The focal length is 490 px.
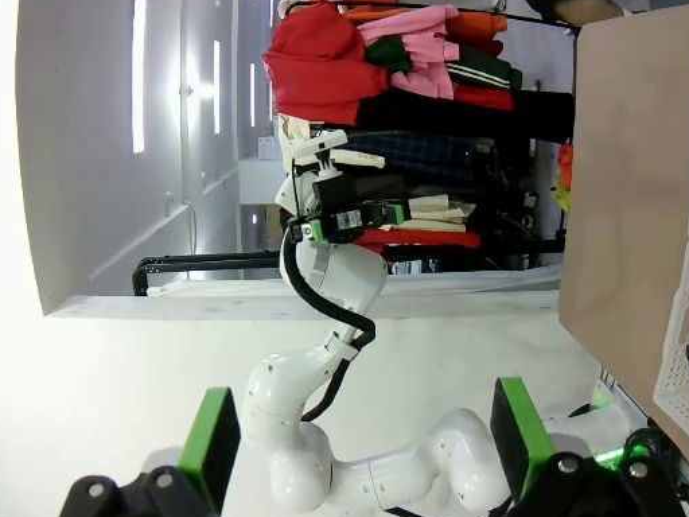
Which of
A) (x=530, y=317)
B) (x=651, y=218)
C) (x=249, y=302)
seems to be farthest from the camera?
(x=249, y=302)

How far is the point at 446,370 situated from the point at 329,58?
1324 millimetres

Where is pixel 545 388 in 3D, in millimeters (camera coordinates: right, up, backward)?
(908, -591, -2038)

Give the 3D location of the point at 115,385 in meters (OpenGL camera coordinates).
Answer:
(-0.999, -0.553, -1.923)

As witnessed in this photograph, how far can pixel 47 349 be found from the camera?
187.7cm

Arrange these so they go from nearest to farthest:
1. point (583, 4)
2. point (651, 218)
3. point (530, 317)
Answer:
point (651, 218) < point (583, 4) < point (530, 317)

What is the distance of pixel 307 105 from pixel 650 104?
1307mm

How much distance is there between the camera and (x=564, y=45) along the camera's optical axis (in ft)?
7.575

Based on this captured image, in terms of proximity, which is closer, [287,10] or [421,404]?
[287,10]

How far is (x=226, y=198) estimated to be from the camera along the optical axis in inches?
200.25

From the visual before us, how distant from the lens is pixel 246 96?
5.765 m

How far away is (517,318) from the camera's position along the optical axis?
193.5cm

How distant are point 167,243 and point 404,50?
8.062ft

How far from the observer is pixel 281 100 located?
1768 millimetres

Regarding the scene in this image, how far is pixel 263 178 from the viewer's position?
581.0 cm

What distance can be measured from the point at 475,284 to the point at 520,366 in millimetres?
464

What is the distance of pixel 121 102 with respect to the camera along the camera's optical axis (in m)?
2.602

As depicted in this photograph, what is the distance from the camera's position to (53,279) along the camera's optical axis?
1.949 metres

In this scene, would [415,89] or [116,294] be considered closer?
[415,89]

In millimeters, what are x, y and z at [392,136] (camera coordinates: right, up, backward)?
(172, 442, -1735)

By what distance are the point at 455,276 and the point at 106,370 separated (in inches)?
67.08

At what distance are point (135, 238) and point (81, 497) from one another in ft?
10.197

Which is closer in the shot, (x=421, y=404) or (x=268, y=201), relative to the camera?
(x=421, y=404)
